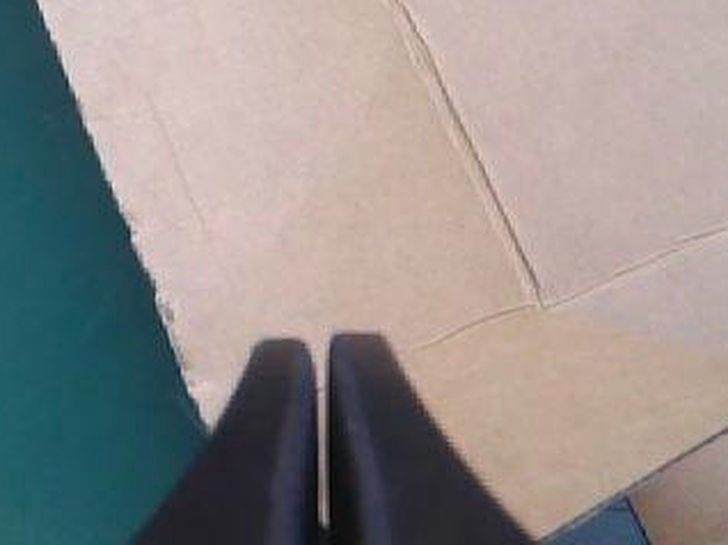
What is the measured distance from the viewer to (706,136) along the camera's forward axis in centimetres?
30.6

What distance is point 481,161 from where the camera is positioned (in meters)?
0.309

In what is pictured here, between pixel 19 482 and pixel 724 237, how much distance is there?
0.194 m

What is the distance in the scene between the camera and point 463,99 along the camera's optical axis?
313mm

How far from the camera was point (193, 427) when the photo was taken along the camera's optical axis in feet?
0.996

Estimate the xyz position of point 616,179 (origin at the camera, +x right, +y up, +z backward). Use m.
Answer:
(0.067, 0.025, -0.305)

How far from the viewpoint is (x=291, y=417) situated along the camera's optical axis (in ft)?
0.324

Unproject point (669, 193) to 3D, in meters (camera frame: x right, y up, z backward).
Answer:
(0.080, 0.021, -0.303)

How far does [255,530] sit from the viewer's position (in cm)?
8.3

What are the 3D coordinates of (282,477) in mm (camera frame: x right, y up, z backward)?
(-6, -16, -90)

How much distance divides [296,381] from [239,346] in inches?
6.88

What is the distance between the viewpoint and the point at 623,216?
30.2 cm

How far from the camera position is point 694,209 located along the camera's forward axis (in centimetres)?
30.2

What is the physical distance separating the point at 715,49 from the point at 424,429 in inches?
9.60

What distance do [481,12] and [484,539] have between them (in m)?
0.255

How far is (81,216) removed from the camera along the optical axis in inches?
12.64
